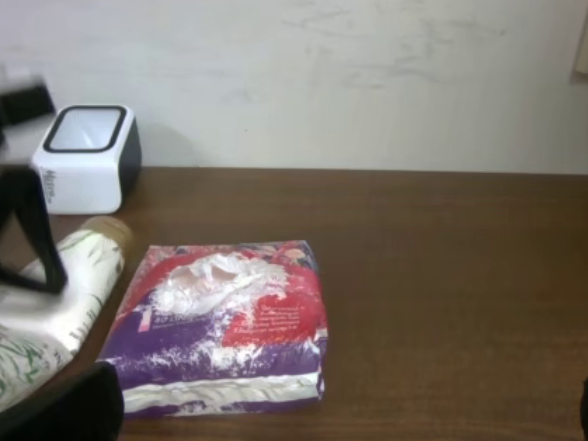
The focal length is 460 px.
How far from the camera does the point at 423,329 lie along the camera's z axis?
0.350m

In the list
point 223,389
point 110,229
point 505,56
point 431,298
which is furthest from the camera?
point 505,56

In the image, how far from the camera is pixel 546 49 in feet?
1.752

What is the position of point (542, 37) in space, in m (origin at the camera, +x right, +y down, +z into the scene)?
(0.305, -0.226, 0.527)

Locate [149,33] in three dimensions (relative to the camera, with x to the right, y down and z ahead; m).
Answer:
(-0.169, -0.221, 0.558)

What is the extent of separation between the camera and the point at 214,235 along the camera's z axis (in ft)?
1.583

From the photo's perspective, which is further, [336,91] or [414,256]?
[336,91]

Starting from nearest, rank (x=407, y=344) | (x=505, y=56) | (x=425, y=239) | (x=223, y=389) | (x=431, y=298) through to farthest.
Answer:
(x=223, y=389)
(x=407, y=344)
(x=431, y=298)
(x=425, y=239)
(x=505, y=56)

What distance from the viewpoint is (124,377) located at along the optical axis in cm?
26.5

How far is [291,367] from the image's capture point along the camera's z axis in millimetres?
267

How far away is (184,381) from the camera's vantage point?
267 mm

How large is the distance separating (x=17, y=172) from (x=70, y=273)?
130mm

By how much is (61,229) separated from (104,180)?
6.6 centimetres

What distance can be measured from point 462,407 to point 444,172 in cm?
40.3

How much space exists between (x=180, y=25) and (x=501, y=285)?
0.459 meters

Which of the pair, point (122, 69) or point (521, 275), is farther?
point (122, 69)

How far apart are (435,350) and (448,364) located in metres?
0.015

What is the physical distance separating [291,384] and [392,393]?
2.98 inches

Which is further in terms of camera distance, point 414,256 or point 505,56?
point 505,56

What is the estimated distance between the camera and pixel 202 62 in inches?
22.52

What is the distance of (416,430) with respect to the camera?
0.896ft

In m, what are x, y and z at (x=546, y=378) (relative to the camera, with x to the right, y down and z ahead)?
(0.178, 0.112, 0.302)

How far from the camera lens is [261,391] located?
0.895 ft
